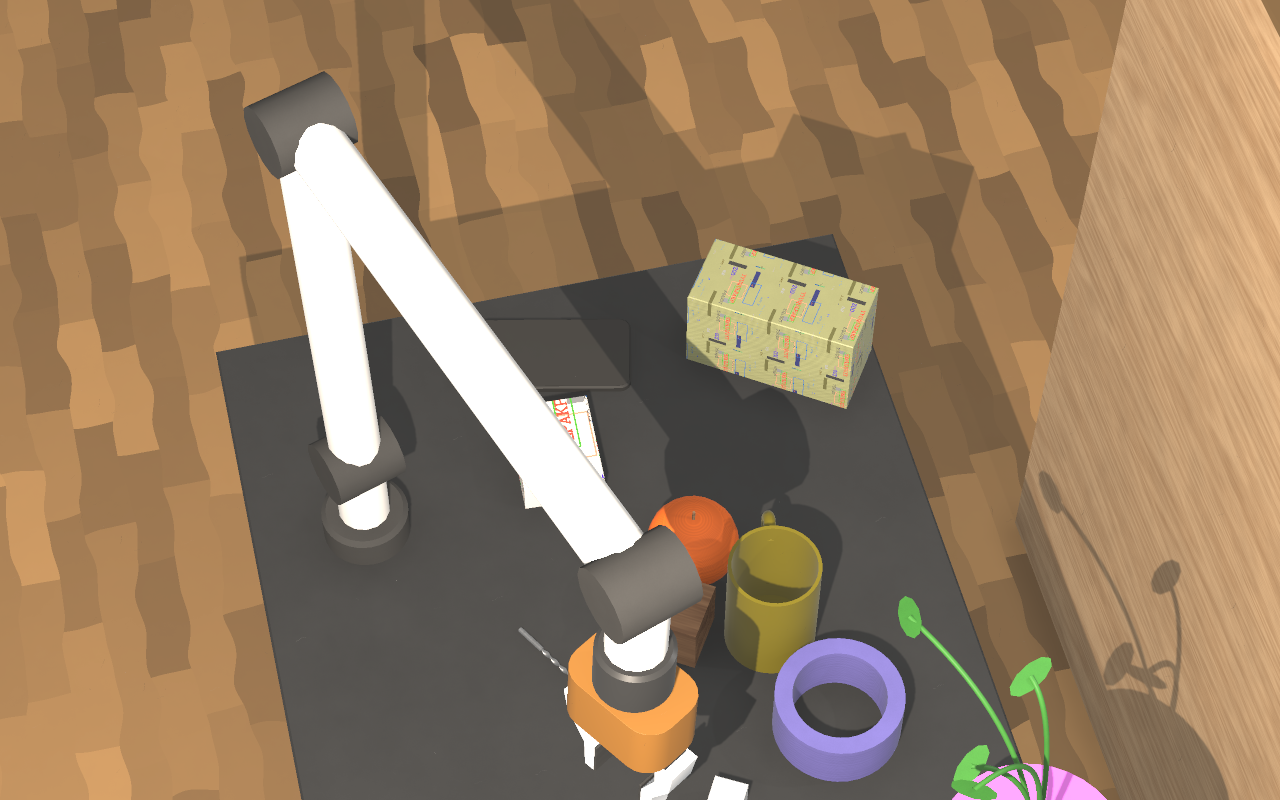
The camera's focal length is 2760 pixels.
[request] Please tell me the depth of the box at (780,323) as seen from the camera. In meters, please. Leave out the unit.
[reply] 2.35
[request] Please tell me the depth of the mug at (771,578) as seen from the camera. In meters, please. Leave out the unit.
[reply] 2.28
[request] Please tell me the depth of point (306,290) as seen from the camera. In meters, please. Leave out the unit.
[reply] 2.04
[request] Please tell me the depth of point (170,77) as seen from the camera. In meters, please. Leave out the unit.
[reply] 3.43
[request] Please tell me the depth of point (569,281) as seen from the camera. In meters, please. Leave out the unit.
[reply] 3.25
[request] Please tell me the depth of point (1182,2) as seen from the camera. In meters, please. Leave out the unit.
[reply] 2.24
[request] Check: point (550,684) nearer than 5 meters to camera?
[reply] Yep.
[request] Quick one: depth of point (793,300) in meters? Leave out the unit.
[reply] 2.36
